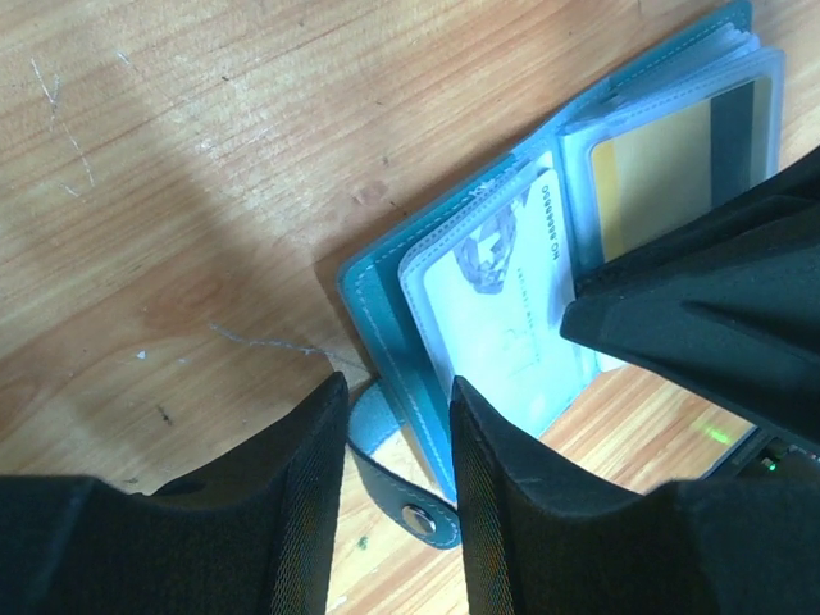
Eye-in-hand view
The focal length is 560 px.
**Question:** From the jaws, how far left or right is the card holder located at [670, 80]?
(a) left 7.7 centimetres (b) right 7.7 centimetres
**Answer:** b

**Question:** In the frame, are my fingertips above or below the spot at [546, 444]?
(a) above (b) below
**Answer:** a

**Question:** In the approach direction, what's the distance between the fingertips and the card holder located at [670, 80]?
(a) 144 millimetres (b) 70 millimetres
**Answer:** b

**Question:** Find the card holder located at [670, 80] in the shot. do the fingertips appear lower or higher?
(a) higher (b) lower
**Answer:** b

